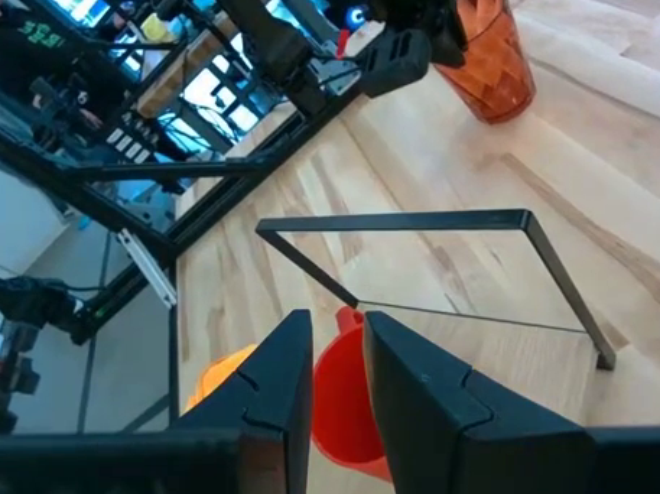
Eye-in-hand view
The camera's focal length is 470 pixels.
quick check: the orange tumbler at <494, 80> left or right of the tool tip -> right
Forward distance along the gripper's axis, fingertips to the orange tumbler at <494, 80>? -> 39.4 cm
